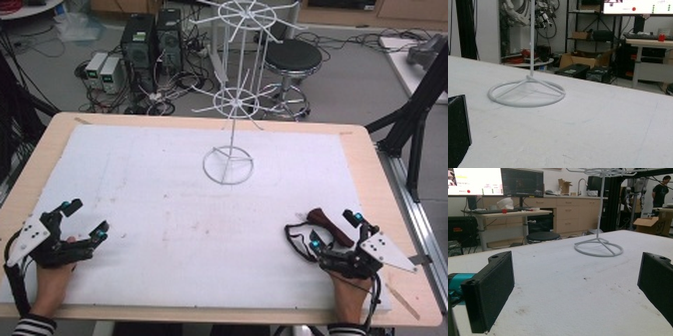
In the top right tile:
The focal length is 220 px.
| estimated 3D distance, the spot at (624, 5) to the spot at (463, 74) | 159 centimetres |
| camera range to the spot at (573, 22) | 364 centimetres |
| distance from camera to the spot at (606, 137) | 26 centimetres |
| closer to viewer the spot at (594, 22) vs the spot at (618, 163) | the spot at (618, 163) |
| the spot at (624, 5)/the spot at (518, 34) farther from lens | the spot at (518, 34) |
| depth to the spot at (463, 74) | 50 centimetres |
